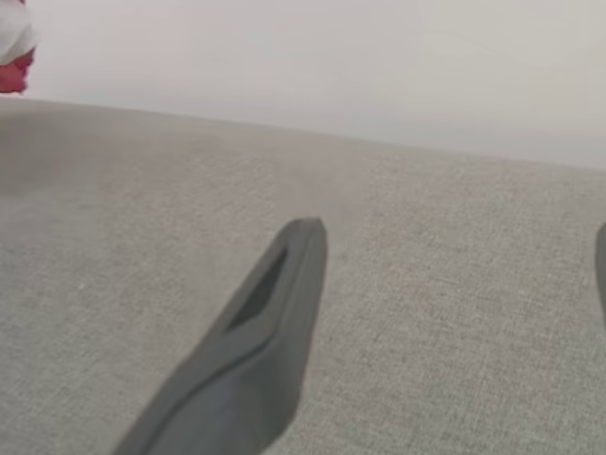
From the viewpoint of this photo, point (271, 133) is 45.8 cm away.
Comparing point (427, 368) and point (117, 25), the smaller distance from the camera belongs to point (427, 368).
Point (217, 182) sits 40.3 cm from the camera.
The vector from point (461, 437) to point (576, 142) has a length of 36.6 cm.
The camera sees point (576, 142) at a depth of 52.5 cm.
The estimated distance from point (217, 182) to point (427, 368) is 19.1 cm.
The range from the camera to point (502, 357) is 25.1 cm.
